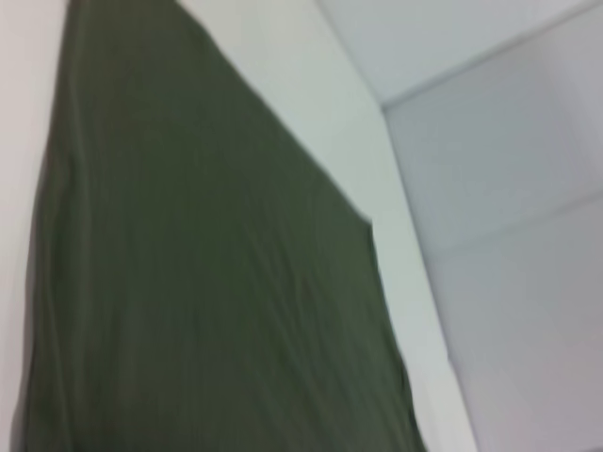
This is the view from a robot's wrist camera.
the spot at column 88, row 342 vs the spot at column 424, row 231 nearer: The spot at column 88, row 342
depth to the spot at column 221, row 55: 53.5 centimetres
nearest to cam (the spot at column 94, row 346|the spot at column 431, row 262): The spot at column 94, row 346
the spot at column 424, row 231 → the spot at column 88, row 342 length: 88.7 centimetres
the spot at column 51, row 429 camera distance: 22.9 centimetres
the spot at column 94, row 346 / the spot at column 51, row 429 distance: 4.4 centimetres
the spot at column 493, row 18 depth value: 108.7 centimetres
